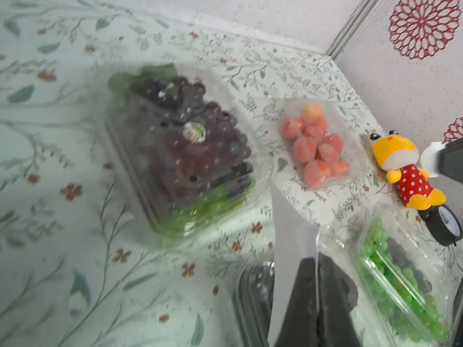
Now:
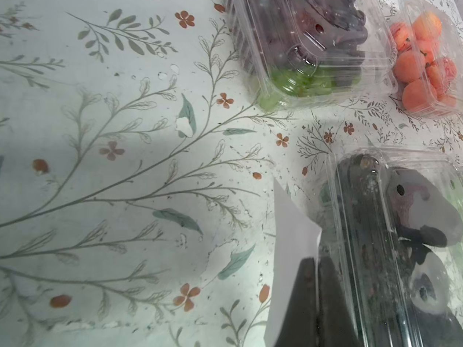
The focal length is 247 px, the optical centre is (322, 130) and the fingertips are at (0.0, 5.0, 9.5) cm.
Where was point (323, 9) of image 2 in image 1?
[203, 149]
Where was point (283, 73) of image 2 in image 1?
[175, 215]
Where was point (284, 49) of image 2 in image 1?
[171, 196]
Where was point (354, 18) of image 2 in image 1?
[234, 144]
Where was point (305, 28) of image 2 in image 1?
[188, 172]
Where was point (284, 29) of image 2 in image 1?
[169, 179]
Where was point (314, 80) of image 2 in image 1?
[210, 203]
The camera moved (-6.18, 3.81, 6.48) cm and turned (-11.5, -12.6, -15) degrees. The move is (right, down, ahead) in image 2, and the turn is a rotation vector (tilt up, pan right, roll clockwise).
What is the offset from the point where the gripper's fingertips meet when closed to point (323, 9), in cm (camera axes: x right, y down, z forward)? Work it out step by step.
Same point in image 1: (203, 149)
Lens distortion: small, but non-square pixels can throw off triangulation
Estimated depth ≈ 19.8 cm
Right of the camera ≈ 0.1 cm
Down from the camera ≈ -9.1 cm
Offset = (right, down, depth) − fingertips = (0.1, -9.1, 19.8) − (0.0, 5.0, 9.5) = (0.1, -14.1, 10.3) cm
Between the fingers? no
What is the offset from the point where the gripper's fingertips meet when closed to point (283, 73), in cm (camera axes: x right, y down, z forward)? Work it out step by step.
Same point in image 1: (175, 215)
Lens distortion: small, but non-square pixels can throw off triangulation
Estimated depth ≈ 18.1 cm
Right of the camera ≈ -2.8 cm
Down from the camera ≈ -3.9 cm
Offset = (right, down, depth) − fingertips = (-2.8, -3.9, 18.1) − (0.0, 5.0, 9.5) = (-2.8, -8.9, 8.6) cm
Between the fingers? no
